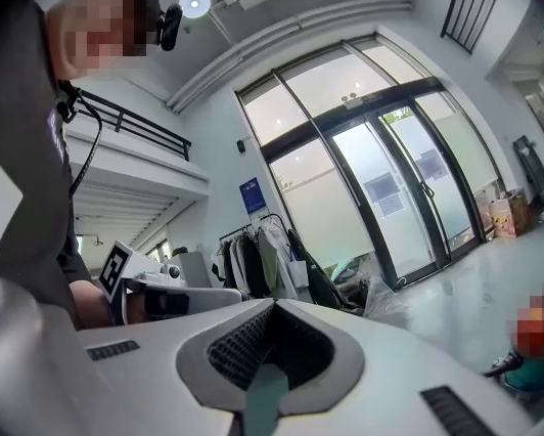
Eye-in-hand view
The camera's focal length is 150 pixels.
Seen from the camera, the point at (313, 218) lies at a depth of 2.16 metres.
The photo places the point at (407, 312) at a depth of 1.10 metres.
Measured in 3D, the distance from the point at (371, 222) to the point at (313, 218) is 0.80 metres.
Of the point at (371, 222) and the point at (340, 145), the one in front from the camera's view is the point at (371, 222).
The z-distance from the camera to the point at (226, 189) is 2.37 metres.
